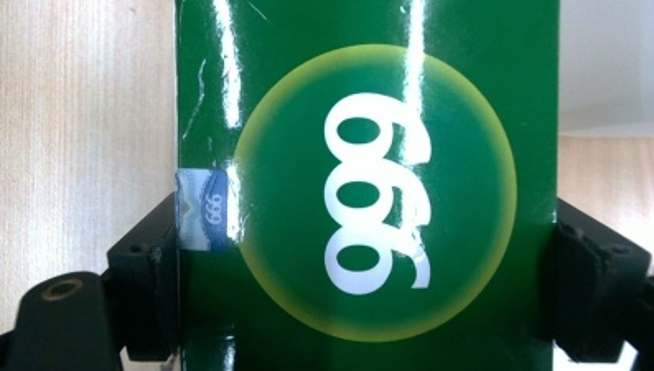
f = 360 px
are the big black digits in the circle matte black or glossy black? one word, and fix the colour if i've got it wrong White
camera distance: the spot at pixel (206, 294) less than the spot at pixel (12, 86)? yes
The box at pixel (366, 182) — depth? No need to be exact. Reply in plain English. Looks like 0.06 m.
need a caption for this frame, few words Green box between black gripper fingers
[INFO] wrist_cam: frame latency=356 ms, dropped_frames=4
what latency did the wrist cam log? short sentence The logged frame latency was 356 ms.
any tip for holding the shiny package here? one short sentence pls Grip it lightly on both sides so it doesn't get crushed or slip.
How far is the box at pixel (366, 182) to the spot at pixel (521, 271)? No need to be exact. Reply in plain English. Looks like 0.03 m.
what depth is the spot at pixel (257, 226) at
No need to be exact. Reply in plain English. Around 0.06 m.
